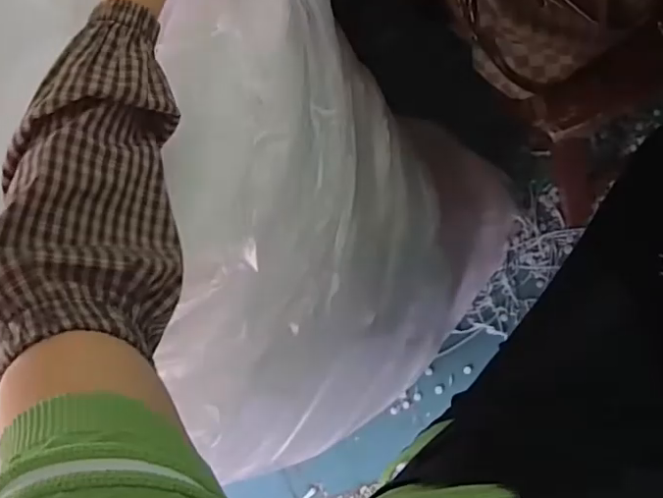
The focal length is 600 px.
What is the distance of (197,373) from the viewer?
0.430 metres

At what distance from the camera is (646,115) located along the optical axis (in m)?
0.971

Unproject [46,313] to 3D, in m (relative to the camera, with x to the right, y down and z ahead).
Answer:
(-0.141, 0.035, 0.273)

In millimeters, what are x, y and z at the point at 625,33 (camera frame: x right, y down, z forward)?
(331, -240, 592)

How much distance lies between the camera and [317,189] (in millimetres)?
450

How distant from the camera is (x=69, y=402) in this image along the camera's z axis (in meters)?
0.230

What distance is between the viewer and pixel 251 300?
1.372 feet

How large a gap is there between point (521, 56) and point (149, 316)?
0.487m

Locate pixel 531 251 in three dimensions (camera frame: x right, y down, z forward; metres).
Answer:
(0.357, 0.009, 1.044)

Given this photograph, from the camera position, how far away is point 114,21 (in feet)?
1.171

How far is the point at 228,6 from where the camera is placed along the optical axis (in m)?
0.431

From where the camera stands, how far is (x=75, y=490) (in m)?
0.185

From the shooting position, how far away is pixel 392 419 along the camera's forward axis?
110.2 centimetres
